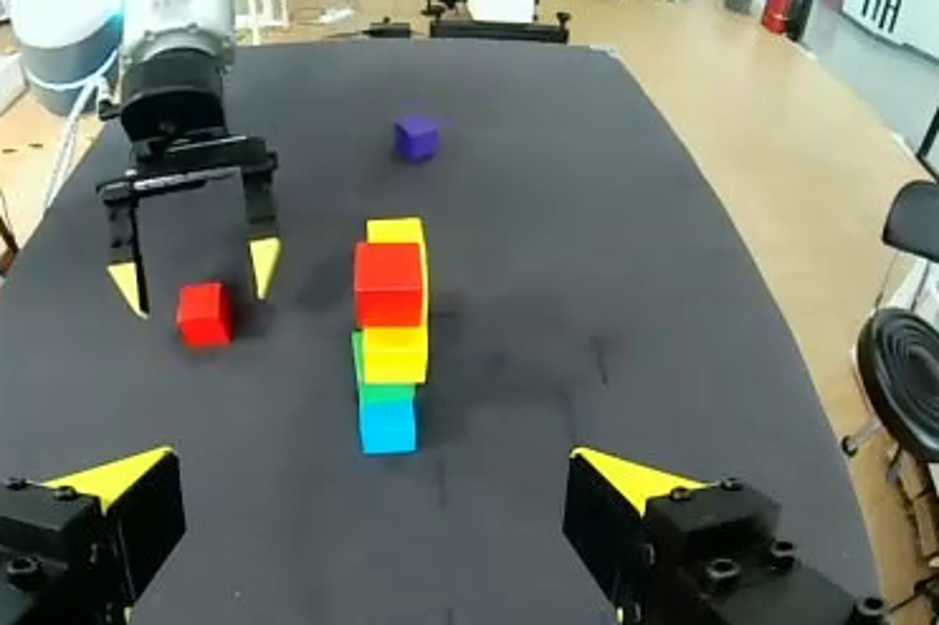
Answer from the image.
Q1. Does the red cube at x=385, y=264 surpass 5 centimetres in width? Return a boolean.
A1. false

